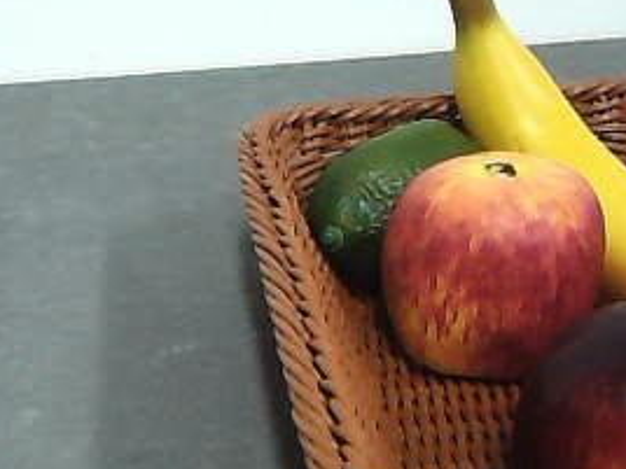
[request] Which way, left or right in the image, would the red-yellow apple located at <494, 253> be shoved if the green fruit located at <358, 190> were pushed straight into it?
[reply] right
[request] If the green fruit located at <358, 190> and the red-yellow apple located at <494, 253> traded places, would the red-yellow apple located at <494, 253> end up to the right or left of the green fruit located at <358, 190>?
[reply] left
